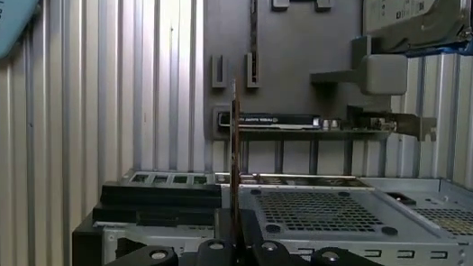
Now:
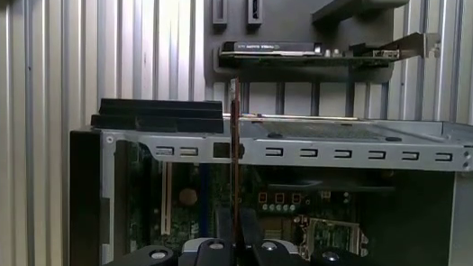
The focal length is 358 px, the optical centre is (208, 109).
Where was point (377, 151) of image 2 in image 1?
[373, 250]
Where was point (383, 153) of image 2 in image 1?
[379, 252]
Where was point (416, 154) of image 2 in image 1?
[412, 252]
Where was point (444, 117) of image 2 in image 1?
[441, 173]
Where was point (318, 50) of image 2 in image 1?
[316, 122]
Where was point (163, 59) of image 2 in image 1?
[163, 118]
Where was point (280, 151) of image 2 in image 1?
hidden
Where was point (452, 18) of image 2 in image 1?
[450, 76]
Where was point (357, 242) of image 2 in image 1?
out of view
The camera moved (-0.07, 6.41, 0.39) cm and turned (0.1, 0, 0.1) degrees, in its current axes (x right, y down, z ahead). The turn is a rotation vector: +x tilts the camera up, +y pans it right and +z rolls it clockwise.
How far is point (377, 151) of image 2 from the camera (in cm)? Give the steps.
Match in image 1: (373, 250)
Lens distortion: small
Corrected for the turn = (373, 250) rotated by (-0.1, 0, -0.1) degrees = (373, 250)
Shift in y = 250 - 151 = 99 px
Pixels from centre = 250 - 109 = 141 px
Depth = (focal length · move down - pixels from centre · move ahead) / shift = (358 · 6.41 - 141 · 0.39) / 99 = (2294.78 - 54.99) / 99 = 2239.79 / 99 = 22.6 cm
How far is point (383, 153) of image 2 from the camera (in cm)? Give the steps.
Match in image 1: (379, 252)
Lens distortion: small
Corrected for the turn = (379, 252) rotated by (-0.1, 0, -0.1) degrees = (379, 252)
Shift in y = 252 - 153 = 99 px
Pixels from centre = 252 - 109 = 143 px
Depth = (focal length · move down - pixels from centre · move ahead) / shift = (358 · 6.41 - 143 · 0.39) / 99 = (2294.78 - 55.77) / 99 = 2239.01 / 99 = 22.6 cm
